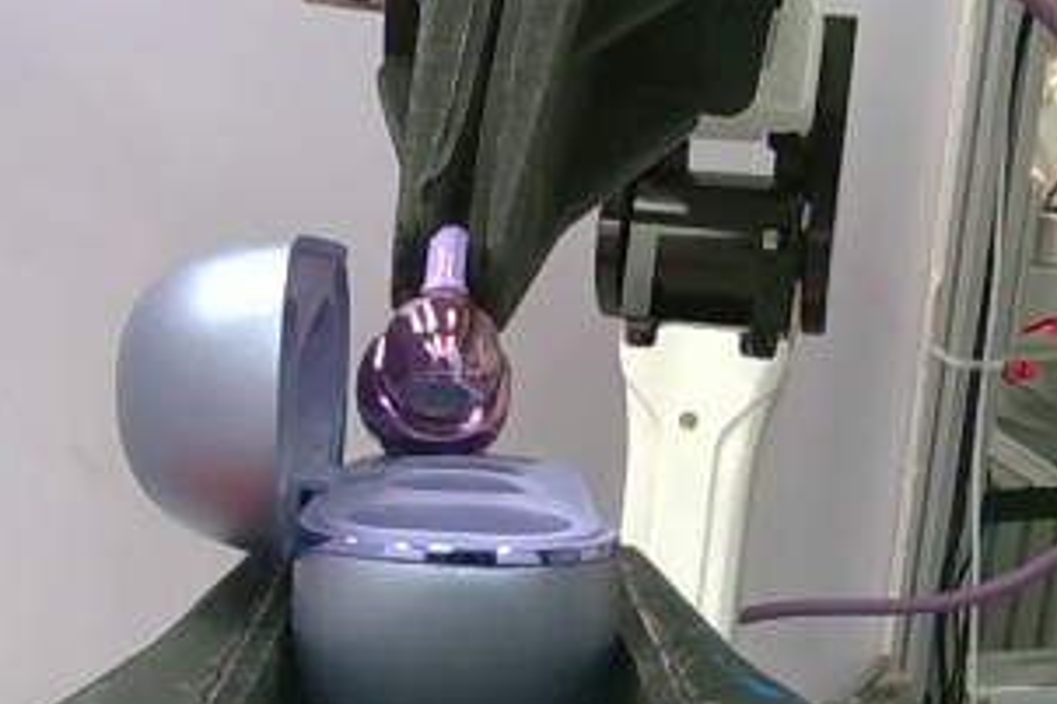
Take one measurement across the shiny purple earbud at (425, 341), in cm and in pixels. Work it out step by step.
Actual size ≈ 1.4 cm
Edge pixels: (372, 341), (498, 341)
Size in the image = 498 - 372 = 126 px
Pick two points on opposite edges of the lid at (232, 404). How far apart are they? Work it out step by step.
Actual size ≈ 2.4 cm
Edge pixels: (232, 250), (232, 544)
Size in the image = 544 - 250 = 294 px
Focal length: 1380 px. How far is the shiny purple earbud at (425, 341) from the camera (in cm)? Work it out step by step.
Distance = focal length * actual size / size in the image = 1380 * 1.4 / 126 = 15.3 cm
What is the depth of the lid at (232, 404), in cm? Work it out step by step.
Distance = focal length * actual size / size in the image = 1380 * 2.4 / 294 = 11.3 cm
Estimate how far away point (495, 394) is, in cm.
15.0
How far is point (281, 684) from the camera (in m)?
0.11
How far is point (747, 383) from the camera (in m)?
0.52
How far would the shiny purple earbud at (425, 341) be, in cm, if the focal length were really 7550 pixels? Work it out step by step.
Distance = focal length * actual size / size in the image = 7550 * 1.4 / 126 = 83.9 cm
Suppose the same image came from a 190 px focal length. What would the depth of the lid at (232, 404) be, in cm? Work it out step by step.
Distance = focal length * actual size / size in the image = 190 * 2.4 / 294 = 1.6 cm
